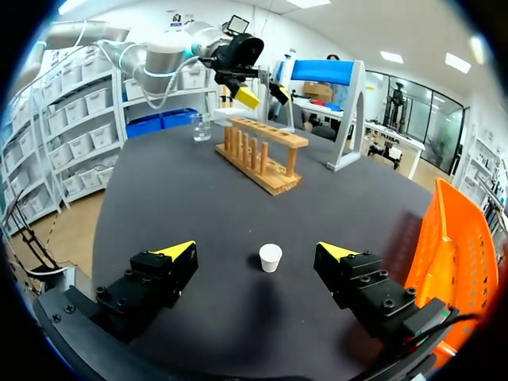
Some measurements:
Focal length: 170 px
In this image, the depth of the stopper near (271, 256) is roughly 14.5 cm.
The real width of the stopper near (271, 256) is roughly 2.0 cm.
